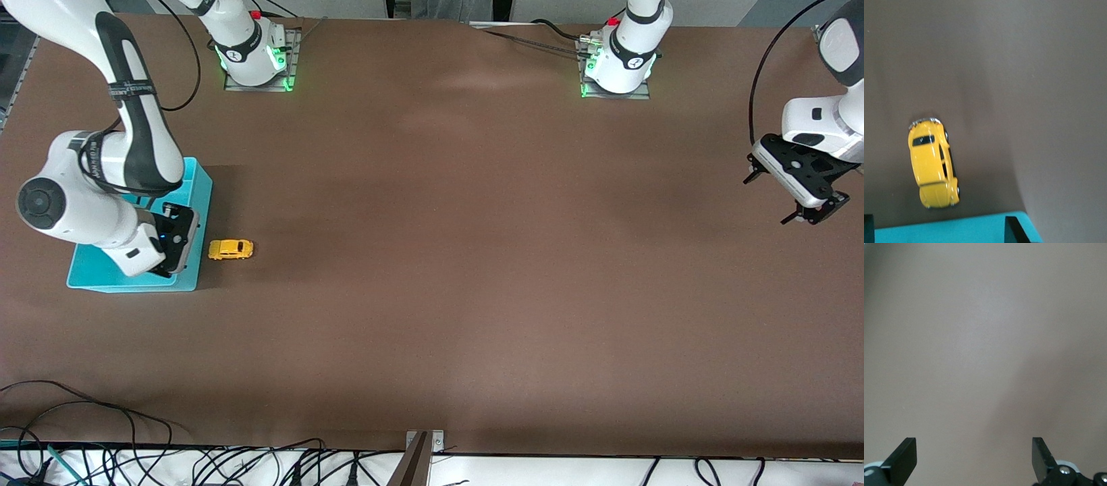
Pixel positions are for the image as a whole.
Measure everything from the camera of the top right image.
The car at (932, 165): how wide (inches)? 1.9 inches, roughly.
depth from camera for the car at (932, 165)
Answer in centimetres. Somewhere near 24.6 centimetres.
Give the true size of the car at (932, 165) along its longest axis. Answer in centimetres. 10.9 centimetres.
